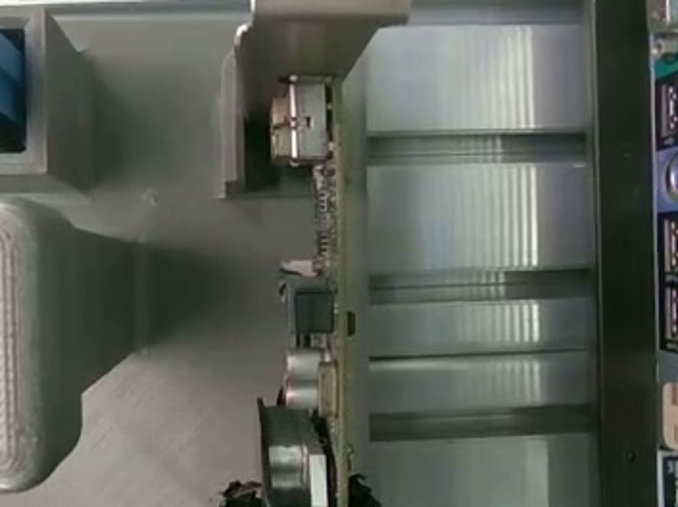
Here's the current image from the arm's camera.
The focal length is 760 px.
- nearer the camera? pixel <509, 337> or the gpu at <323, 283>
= gpu at <323, 283>
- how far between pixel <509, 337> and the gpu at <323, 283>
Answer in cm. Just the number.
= 9.3
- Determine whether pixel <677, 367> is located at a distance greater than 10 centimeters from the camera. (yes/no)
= yes
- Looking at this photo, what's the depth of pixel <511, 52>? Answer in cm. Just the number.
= 22.6
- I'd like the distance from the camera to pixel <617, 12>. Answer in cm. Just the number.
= 21.0
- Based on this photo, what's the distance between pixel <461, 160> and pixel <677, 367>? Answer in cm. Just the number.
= 7.9
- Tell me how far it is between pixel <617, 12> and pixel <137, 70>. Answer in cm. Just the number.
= 13.0
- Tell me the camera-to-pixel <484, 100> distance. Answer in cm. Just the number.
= 22.5
